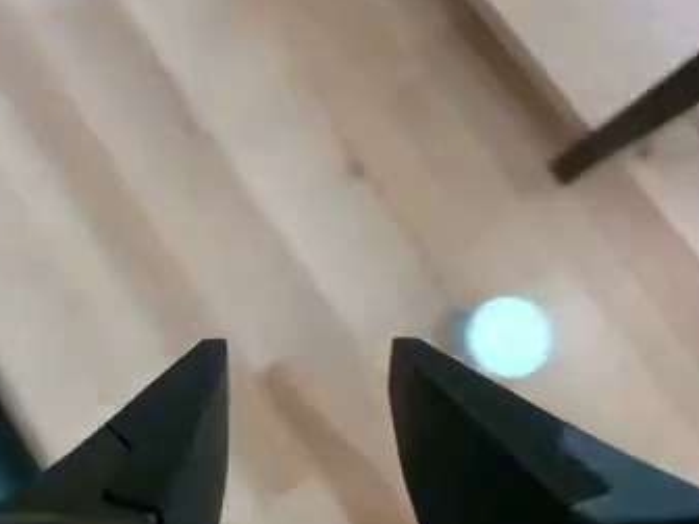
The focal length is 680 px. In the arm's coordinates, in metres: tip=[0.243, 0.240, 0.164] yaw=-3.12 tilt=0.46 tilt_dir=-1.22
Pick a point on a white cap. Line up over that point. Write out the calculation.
White cap: pixel (504, 333)
Spot straight below the gripper: (351, 332)
Error right in the image: about 0.051 m
Error up in the image: about 0.002 m
Image right, in the arm's axes = (cos(yaw), sin(yaw)) = (cos(-3.12), sin(-3.12)) = (-1.000, -0.022)
Image up, in the arm's axes = (-sin(yaw), cos(yaw)) = (0.022, -1.000)
Move = error right * image right + error up * image up = 0.051 * (-1.000, -0.022) + 0.002 * (0.022, -1.000) = (-0.051, -0.003) m
Target = tip + move = (0.243, 0.240) + (-0.051, -0.003) = (0.192, 0.237) m
Distance to move = sqrt((-0.051)^2 + (-0.003)^2) = 0.051 m
Lined up before the move (within 0.02 m)? 0.051 >= 0.02, so no
